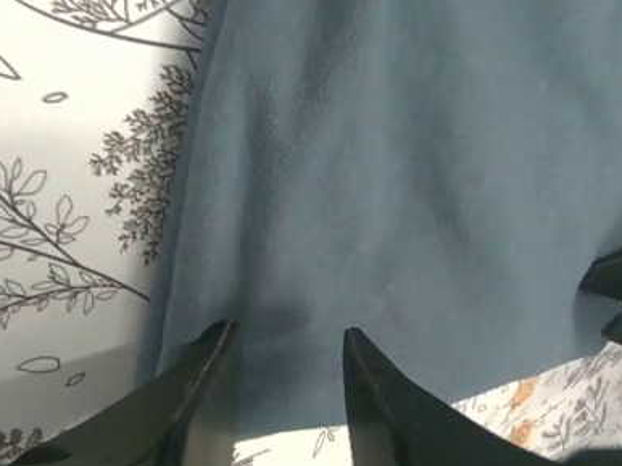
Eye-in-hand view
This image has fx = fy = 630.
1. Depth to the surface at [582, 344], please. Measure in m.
The camera is 0.280 metres from the surface at [582, 344].
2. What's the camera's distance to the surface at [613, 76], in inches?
About 8.2 inches.
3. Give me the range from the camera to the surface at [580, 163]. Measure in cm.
It's 21.9 centimetres away.
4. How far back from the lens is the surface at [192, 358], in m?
It's about 0.114 metres away.
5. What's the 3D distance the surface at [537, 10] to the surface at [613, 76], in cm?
Around 5.1 centimetres.
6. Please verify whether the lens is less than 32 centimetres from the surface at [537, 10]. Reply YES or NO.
YES.
